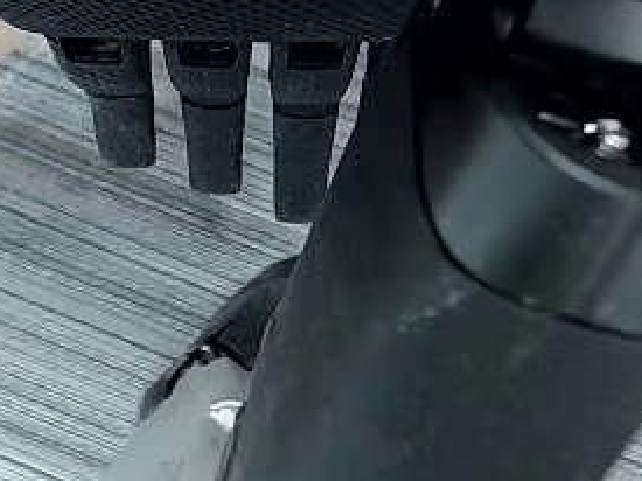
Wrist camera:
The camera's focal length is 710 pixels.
what depth is point (x=75, y=391) at
approximately 59.3 cm
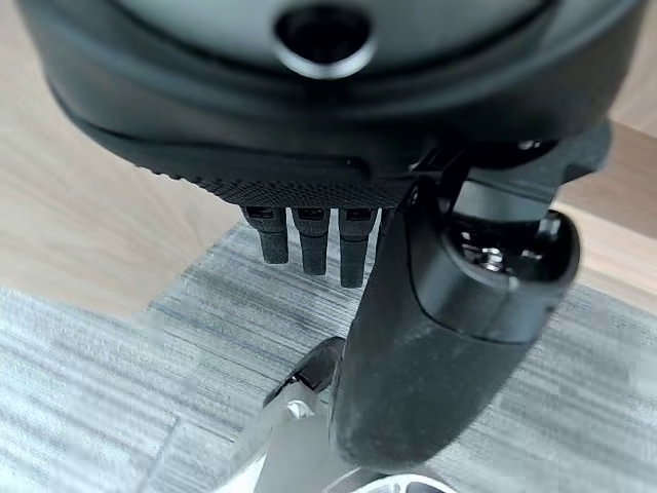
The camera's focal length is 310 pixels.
what depth is point (x=390, y=325) at
approximately 6.9 cm
